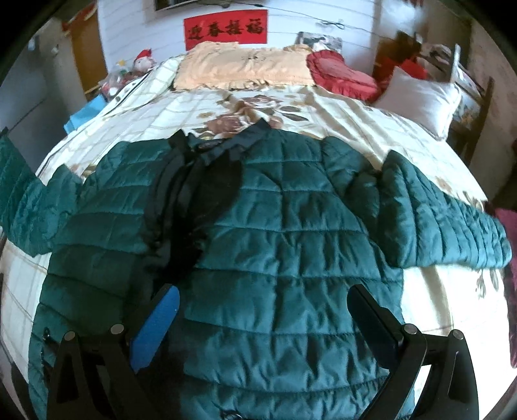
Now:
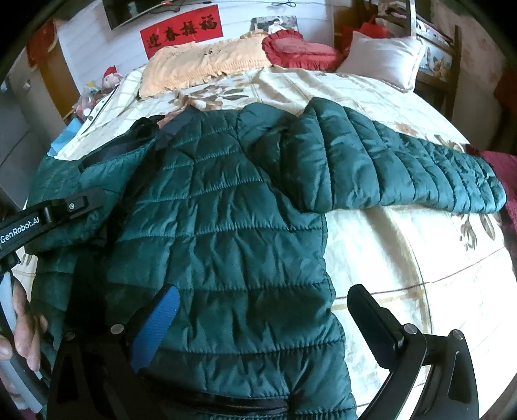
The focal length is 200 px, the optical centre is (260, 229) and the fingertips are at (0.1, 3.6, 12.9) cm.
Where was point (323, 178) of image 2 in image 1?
[412, 242]
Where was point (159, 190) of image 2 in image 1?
[245, 214]
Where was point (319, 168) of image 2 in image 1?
[411, 232]
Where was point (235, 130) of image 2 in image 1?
[321, 164]
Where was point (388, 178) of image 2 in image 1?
[448, 245]
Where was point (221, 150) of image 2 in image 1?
[313, 185]
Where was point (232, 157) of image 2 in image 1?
[329, 198]
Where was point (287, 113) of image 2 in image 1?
[363, 157]
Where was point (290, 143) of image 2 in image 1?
[389, 203]
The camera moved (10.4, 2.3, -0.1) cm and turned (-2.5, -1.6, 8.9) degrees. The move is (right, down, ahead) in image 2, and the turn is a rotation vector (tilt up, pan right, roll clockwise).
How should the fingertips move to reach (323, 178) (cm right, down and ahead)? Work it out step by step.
Same point in image 1: (412, 242)
Lens distortion: too large to triangulate
Depth by eye ~ 15.2 cm
Right of the camera ~ 5.1 cm
Down from the camera ~ -4.1 cm
Offset = (right, down, depth) - fingertips = (5.1, -4.1, 15.2) - (0.1, 3.6, 12.9) = (5.0, -7.7, 2.3) cm
Between the fingers? no
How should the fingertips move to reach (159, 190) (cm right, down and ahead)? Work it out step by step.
Same point in image 1: (245, 214)
Lens distortion: too large to triangulate
Depth by eye ~ 20.8 cm
Right of the camera ~ -11.7 cm
Down from the camera ~ -4.5 cm
Offset = (right, down, depth) - fingertips = (-11.7, -4.5, 20.8) - (0.1, 3.6, 12.9) = (-11.8, -8.1, 7.9) cm
Between the fingers? no
